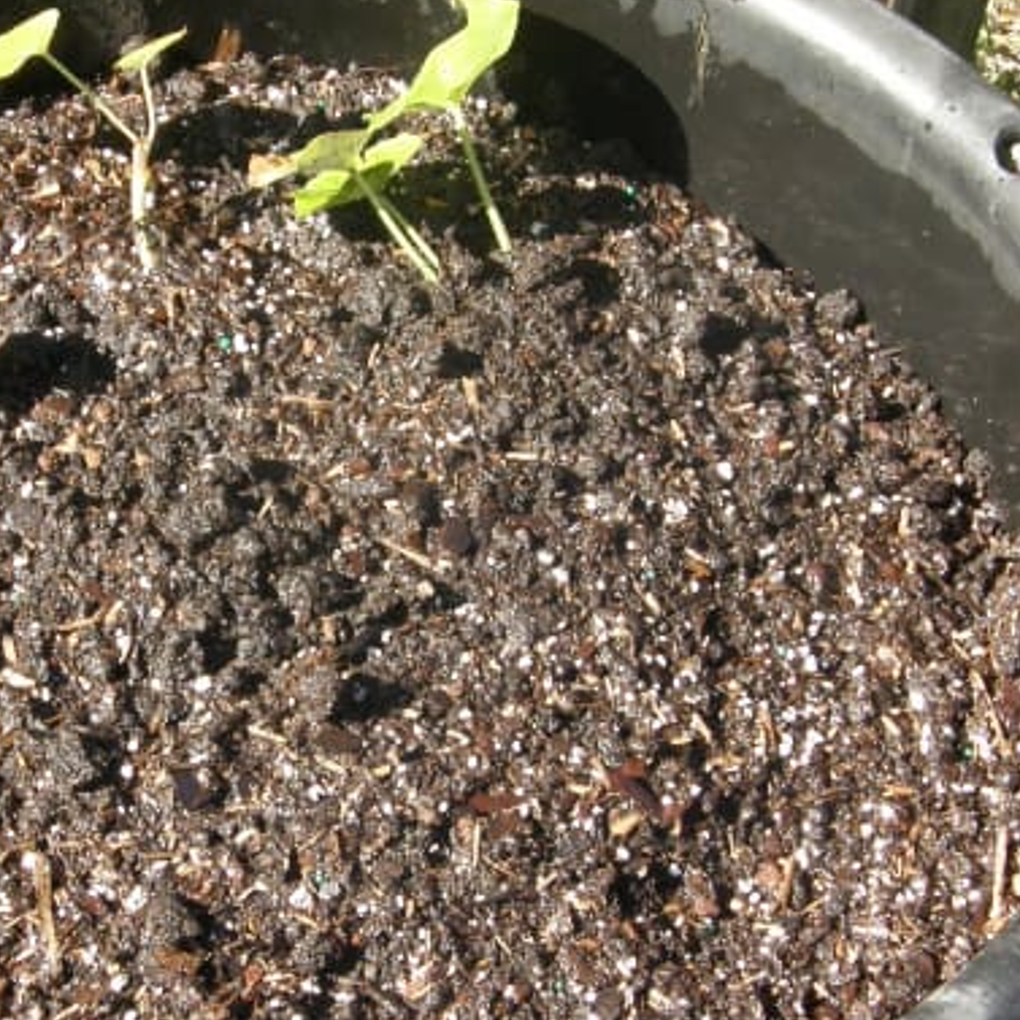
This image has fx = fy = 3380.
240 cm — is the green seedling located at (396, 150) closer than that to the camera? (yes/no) Yes.
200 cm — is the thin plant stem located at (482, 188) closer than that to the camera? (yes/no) Yes.
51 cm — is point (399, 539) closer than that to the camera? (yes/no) No.
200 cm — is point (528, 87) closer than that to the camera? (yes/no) Yes.
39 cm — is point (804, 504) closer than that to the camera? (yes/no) No.
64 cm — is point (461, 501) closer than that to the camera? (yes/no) No.
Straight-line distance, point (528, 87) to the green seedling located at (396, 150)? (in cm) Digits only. 8.4
